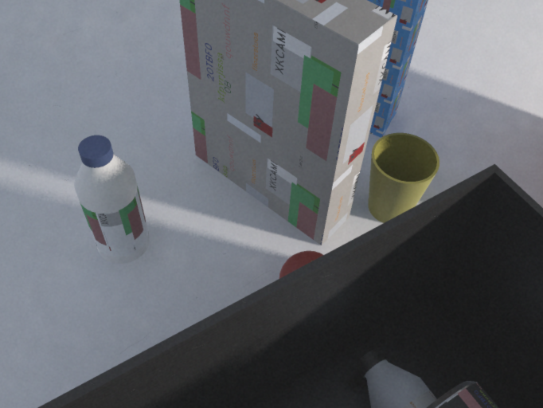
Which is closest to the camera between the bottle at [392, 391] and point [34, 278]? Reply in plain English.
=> The bottle at [392, 391] and point [34, 278] differ in depth, and the closer of them is the bottle at [392, 391].
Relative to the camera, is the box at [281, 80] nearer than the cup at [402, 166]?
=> Yes
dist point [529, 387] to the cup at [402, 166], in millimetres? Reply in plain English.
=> The distance from point [529, 387] to the cup at [402, 166] is 280 millimetres.
